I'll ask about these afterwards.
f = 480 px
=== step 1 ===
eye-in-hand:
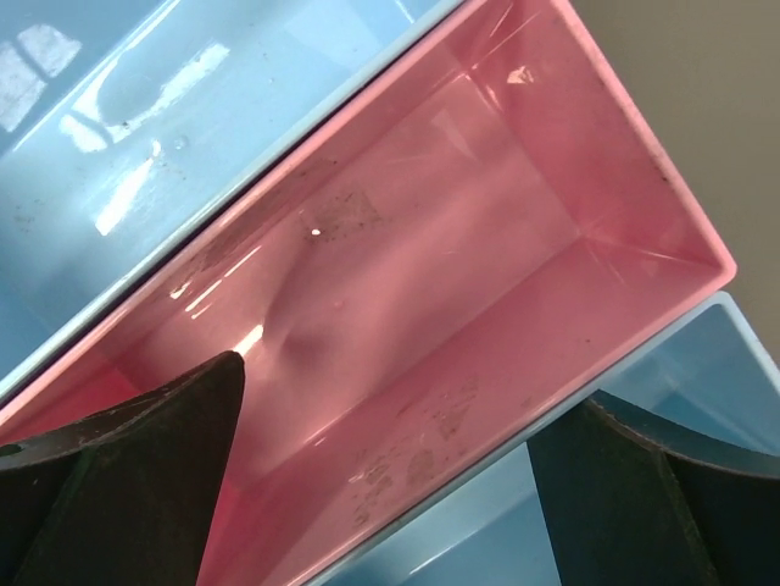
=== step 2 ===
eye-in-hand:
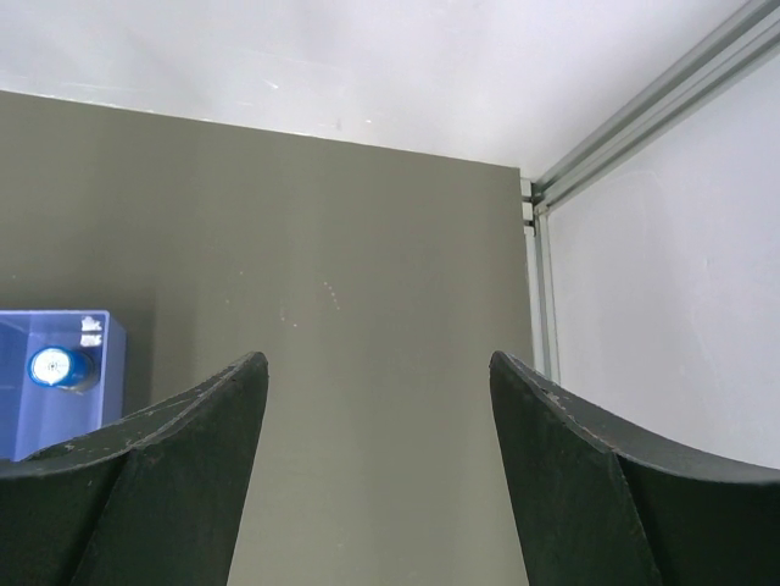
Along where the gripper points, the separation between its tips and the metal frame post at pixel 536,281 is 26.9 cm.
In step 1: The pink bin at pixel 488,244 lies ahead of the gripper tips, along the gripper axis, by 3.7 cm.
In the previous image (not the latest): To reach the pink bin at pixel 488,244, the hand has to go right.
